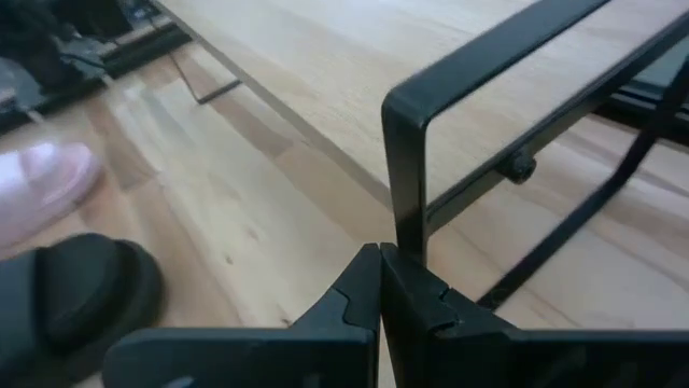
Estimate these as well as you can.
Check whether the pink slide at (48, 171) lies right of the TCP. No
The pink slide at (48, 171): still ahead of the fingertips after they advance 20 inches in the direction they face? No
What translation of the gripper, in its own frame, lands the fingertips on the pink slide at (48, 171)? 11.7 inches left / 1.6 inches down / 8.8 inches forward
